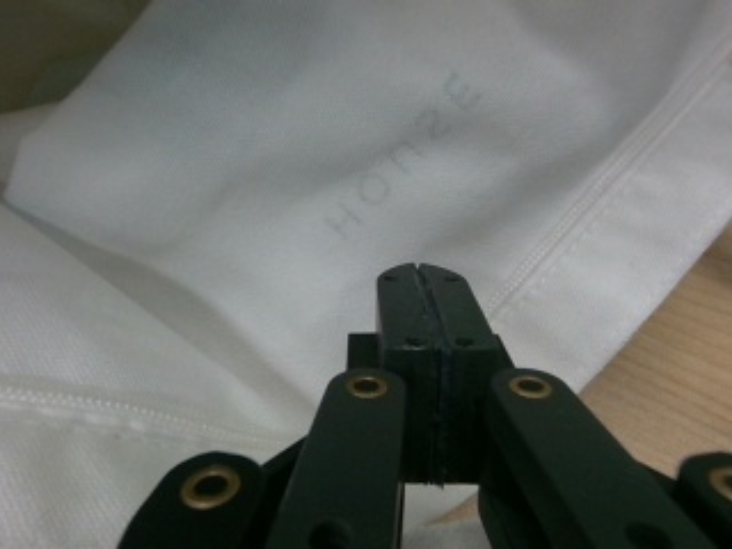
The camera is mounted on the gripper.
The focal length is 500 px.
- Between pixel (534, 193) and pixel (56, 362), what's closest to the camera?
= pixel (56, 362)
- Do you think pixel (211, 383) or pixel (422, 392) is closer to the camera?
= pixel (422, 392)
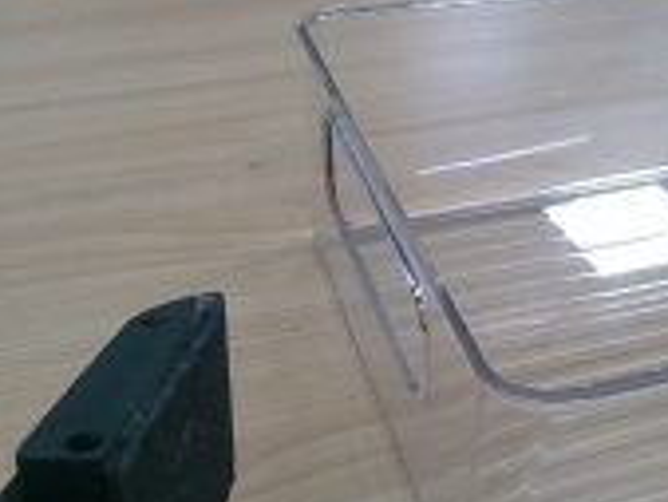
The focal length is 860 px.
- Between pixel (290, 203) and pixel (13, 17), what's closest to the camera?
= pixel (290, 203)
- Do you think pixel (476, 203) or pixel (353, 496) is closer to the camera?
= pixel (353, 496)
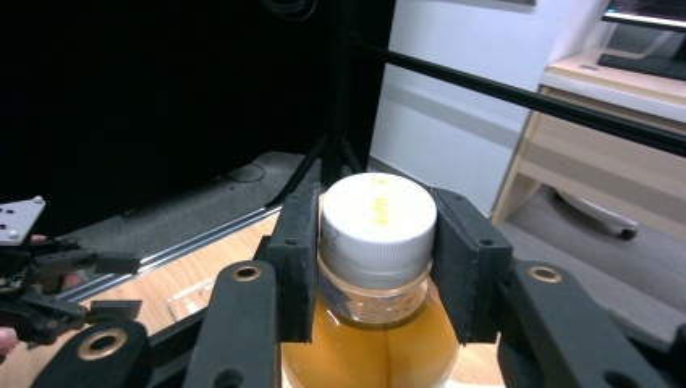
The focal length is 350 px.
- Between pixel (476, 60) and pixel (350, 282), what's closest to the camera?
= pixel (350, 282)
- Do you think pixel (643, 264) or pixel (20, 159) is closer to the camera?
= pixel (20, 159)
